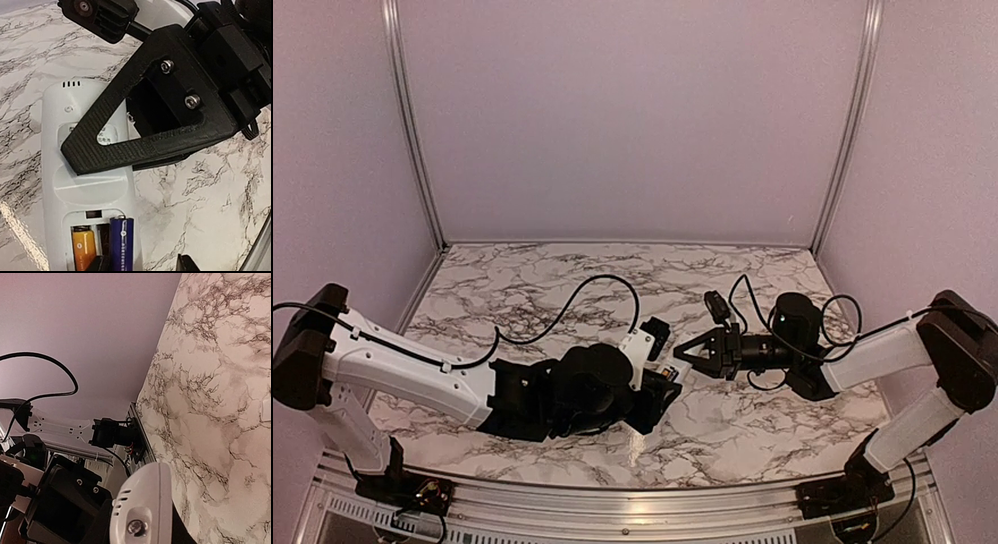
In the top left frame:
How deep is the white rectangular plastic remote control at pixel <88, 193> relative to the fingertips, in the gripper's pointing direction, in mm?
21 mm
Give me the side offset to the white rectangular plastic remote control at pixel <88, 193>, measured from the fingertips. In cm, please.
2.3 cm left
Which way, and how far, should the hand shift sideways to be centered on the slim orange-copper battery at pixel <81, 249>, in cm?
2.5 cm left
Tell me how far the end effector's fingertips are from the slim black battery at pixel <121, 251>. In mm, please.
13 mm
